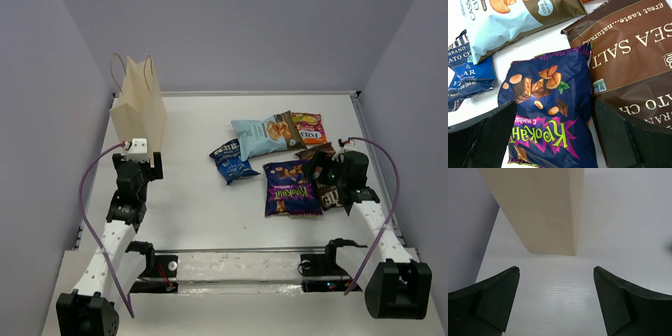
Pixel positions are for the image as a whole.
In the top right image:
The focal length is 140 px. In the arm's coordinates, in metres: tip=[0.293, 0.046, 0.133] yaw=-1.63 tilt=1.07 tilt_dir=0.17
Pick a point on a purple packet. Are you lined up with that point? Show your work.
Purple packet: pixel (550, 119)
Spot straight below the gripper: (570, 103)
Error right in the picture ~ -0.038 m
Error up in the picture ~ -0.024 m
Picture right, in the arm's axes = (cos(yaw), sin(yaw)) = (cos(-1.63), sin(-1.63)) = (-0.059, -0.998)
Picture up, in the arm's axes = (-sin(yaw), cos(yaw)) = (0.998, -0.059)
Move = error right * picture right + error up * picture up = -0.038 * (-0.059, -0.998) + (-0.024) * (0.998, -0.059) = (-0.022, 0.039) m
New position = tip + move = (0.293, 0.046) + (-0.022, 0.039) = (0.271, 0.085) m
Distance to move = sqrt((-0.022)**2 + 0.039**2) = 0.045 m
Lined up (within 0.02 m)? 0.045 >= 0.02, so no
